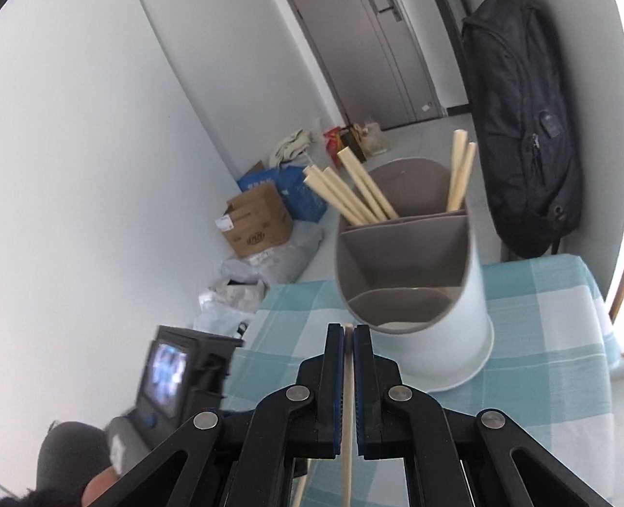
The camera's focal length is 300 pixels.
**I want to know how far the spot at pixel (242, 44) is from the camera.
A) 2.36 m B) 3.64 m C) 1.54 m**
C

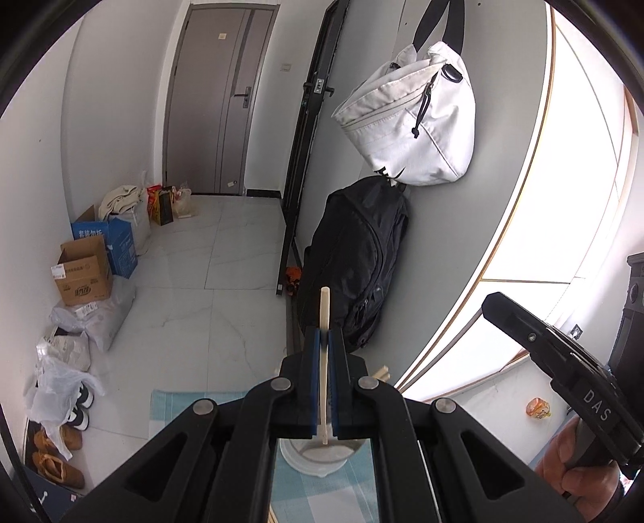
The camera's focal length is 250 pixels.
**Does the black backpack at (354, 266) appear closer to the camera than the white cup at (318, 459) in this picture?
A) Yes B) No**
B

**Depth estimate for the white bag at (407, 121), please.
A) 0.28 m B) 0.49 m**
A

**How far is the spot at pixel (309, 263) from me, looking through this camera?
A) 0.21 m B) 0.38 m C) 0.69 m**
C

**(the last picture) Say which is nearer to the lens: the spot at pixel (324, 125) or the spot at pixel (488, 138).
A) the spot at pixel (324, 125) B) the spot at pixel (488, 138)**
B

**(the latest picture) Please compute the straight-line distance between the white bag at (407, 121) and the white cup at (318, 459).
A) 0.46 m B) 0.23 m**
A

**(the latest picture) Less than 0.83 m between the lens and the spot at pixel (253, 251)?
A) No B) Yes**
A

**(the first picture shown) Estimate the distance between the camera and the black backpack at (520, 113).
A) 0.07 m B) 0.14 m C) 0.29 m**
C

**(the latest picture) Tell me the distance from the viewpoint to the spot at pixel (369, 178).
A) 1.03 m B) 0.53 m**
B

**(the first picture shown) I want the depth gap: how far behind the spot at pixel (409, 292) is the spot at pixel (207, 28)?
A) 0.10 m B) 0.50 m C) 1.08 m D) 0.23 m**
C

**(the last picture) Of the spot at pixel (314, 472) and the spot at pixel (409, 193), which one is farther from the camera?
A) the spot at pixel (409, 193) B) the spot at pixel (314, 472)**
A

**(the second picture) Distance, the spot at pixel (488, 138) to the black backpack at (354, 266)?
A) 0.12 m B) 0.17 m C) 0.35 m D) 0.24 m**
C

